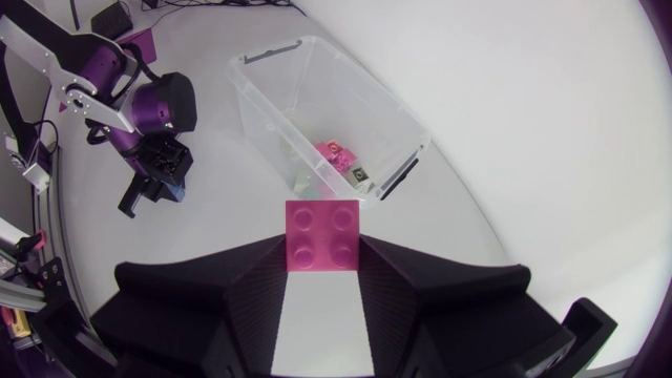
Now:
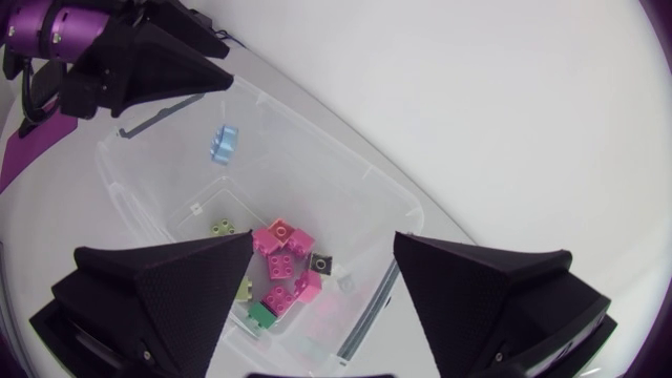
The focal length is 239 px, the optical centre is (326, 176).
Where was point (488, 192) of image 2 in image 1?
[487, 157]
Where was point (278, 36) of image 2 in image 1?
[337, 11]
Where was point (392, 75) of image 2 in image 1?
[425, 56]
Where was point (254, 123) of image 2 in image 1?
[329, 71]
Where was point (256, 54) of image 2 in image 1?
[316, 22]
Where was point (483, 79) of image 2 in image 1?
[491, 69]
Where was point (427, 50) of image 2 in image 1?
[453, 43]
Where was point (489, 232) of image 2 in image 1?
[486, 192]
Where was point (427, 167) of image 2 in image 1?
[443, 130]
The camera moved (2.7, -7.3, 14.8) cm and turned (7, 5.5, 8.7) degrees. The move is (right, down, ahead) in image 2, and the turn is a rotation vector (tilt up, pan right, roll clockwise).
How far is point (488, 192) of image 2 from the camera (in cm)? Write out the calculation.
Same point in image 1: (487, 157)
Lens distortion: too large to triangulate
Depth by eye: about 39.1 cm
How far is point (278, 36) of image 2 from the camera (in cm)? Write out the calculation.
Same point in image 1: (337, 11)
Lens distortion: too large to triangulate
Depth by eye: about 57.2 cm
